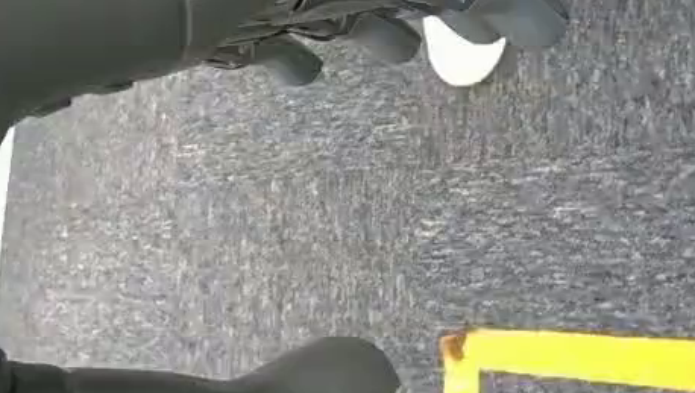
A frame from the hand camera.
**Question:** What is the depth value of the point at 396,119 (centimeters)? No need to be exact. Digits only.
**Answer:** 99

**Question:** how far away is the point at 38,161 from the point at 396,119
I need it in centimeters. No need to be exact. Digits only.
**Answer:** 117

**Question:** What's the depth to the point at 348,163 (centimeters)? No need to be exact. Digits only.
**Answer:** 104

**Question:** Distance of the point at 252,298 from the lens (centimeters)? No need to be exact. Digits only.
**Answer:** 114

